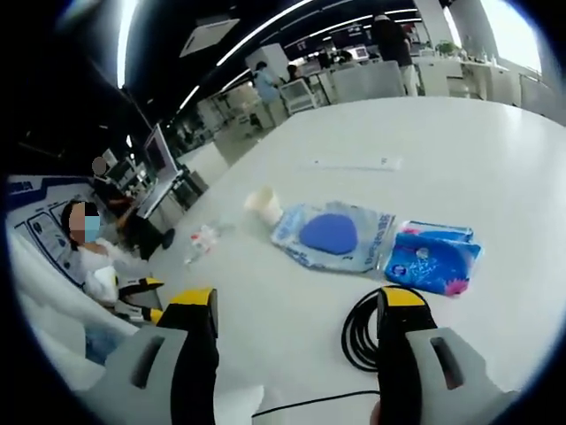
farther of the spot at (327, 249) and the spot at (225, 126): The spot at (225, 126).
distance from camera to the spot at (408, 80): 173 centimeters.
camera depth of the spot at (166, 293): 40 centimeters.
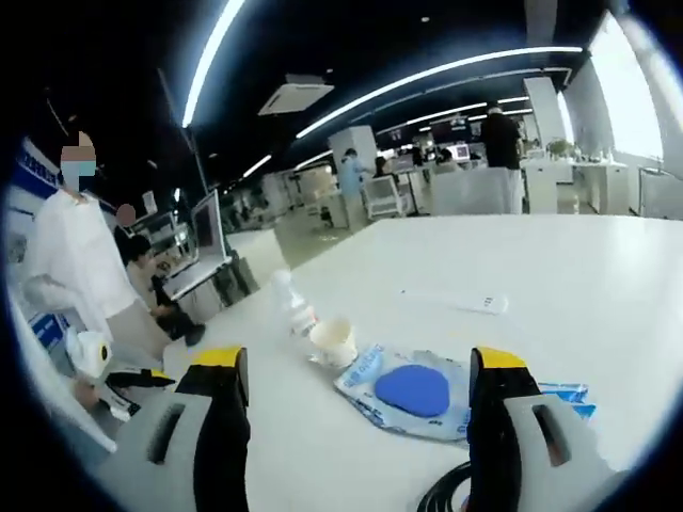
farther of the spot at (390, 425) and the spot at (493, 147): The spot at (493, 147).
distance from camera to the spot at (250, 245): 202 centimeters.
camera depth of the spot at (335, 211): 470 centimeters.
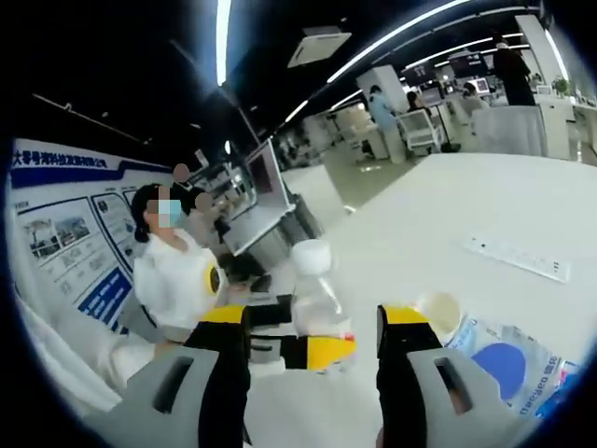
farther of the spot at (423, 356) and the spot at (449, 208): The spot at (449, 208).
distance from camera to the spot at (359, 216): 72 centimeters.
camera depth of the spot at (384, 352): 6 centimeters.
